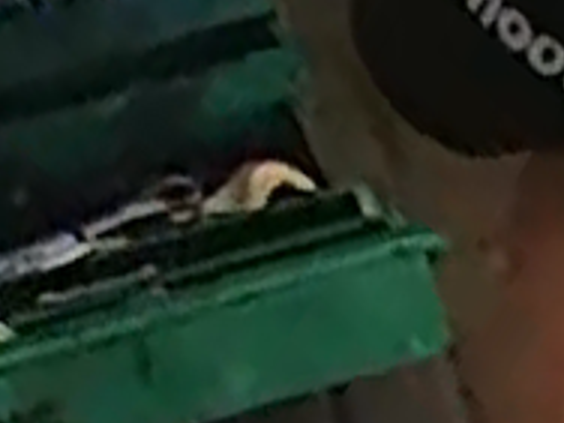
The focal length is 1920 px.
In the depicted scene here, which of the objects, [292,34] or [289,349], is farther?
[292,34]

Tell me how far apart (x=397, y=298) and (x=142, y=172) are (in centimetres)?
25.7

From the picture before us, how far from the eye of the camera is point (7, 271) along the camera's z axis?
150.8 centimetres

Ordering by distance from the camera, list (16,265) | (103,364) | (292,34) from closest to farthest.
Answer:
1. (103,364)
2. (16,265)
3. (292,34)

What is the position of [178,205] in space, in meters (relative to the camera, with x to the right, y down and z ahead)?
(-0.084, -0.005, 1.562)

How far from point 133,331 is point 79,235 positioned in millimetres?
213

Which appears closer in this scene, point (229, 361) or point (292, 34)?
point (229, 361)

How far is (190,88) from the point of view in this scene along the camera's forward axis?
5.192 ft

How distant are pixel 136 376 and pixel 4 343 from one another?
0.100 metres

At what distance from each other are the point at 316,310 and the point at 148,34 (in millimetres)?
311

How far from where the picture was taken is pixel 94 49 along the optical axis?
154.8cm

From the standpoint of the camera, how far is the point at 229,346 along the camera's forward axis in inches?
54.13

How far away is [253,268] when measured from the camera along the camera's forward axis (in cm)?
137.4

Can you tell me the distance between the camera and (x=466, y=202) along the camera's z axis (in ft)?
4.587

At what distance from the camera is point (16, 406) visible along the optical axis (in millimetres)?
1347

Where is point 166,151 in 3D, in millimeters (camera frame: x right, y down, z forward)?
(-93, -48, 1559)

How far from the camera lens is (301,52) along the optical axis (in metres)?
1.664

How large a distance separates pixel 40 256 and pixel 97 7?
0.204 metres

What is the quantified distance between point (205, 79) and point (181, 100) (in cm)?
3.1

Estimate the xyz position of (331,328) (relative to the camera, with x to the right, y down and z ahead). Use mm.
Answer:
(36, 86, 1409)

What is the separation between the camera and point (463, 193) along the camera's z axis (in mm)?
1398

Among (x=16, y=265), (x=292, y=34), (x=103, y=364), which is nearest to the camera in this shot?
(x=103, y=364)
